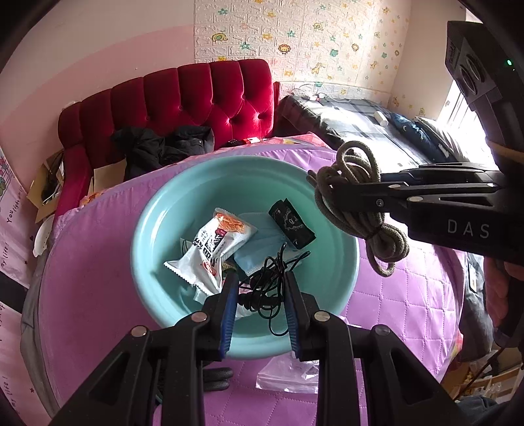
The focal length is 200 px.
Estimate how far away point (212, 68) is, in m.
0.805
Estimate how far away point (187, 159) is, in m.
0.472
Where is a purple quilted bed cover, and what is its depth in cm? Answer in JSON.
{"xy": [409, 295], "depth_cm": 26.5}
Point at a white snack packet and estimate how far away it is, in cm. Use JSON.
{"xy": [213, 249], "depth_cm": 24.4}
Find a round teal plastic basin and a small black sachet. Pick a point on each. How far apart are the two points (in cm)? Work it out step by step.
Round teal plastic basin: pixel (157, 210), depth: about 24.1 cm
Small black sachet: pixel (291, 223), depth: about 29.2 cm
Offset across the image: about 18.2 cm
Depth offset = 29.2 - 24.1 = 5.1 cm
Straight-line distance = sqrt(offset across the image^2 + depth offset^2) = sqrt(18.2^2 + 5.1^2) = 18.9 cm
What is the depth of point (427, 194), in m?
0.072
